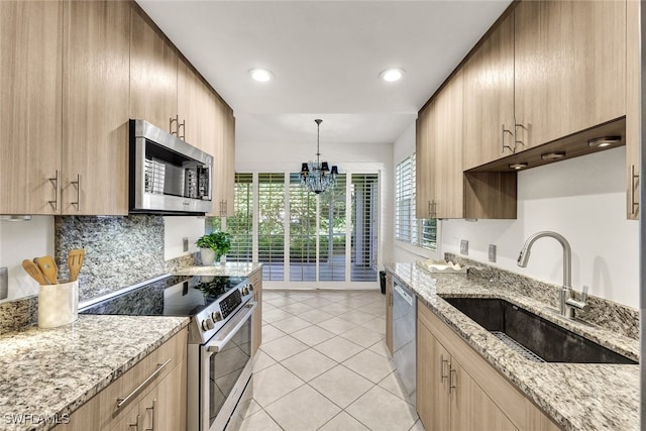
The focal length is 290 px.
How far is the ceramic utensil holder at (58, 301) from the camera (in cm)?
120.3
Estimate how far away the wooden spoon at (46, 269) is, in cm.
119.5
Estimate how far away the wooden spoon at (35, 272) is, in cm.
116.2
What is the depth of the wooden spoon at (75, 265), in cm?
128.7
